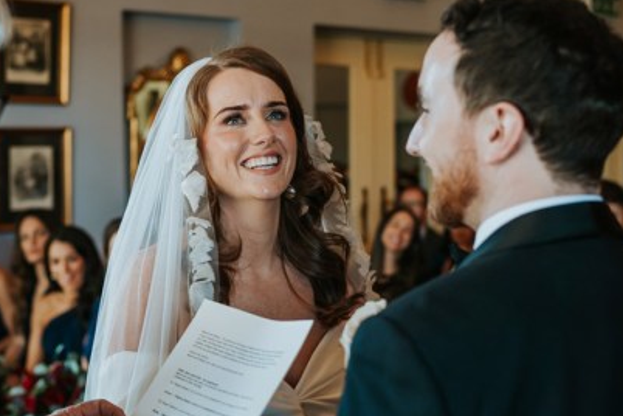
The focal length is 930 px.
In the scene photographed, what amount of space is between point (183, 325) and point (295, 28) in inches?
205

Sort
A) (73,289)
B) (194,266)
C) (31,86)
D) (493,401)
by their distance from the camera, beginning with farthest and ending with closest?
1. (31,86)
2. (73,289)
3. (194,266)
4. (493,401)

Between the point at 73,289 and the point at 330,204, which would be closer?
the point at 330,204

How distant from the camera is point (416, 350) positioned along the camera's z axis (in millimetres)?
1233

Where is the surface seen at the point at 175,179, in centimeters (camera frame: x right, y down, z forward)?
(-39, -8, 265)

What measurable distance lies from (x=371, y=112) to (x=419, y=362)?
7.35 meters

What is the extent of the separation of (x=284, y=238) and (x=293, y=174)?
0.63 feet

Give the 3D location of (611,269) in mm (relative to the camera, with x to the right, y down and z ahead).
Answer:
(426, 88, 1354)

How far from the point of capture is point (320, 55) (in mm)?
8050

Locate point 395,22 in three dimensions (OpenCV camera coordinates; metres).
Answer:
(0.73, -1.61, 8.21)

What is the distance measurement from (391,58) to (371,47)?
0.77 ft

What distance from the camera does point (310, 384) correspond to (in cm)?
244

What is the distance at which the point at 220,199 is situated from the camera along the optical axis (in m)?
2.69

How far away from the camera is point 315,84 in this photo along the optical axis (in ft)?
26.2

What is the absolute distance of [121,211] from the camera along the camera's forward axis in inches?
260

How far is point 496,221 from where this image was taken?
4.52 feet

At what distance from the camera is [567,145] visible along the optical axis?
1.35 meters

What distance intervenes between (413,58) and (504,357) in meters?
7.67

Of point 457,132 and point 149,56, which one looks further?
point 149,56

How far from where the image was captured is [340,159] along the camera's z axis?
8.34 m

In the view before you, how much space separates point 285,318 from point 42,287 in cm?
321

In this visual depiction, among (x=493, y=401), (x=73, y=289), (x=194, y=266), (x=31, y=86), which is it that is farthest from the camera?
(x=31, y=86)

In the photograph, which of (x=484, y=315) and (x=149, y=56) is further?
(x=149, y=56)
